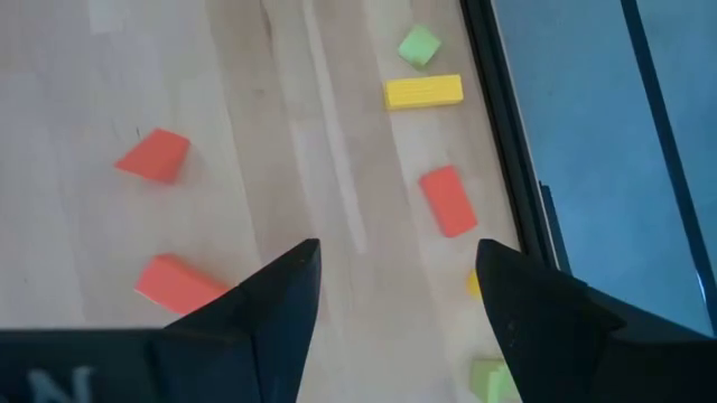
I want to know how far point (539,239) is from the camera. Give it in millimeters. I'd estimate 345 mm.
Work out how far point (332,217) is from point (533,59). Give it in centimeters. Close to 129.3 cm.
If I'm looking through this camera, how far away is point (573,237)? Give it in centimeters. Close to 127.7 cm.
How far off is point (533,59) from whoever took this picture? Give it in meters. Maybe 1.305 m.
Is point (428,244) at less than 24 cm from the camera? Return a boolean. false
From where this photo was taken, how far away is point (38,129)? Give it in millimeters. Looks like 288 mm.
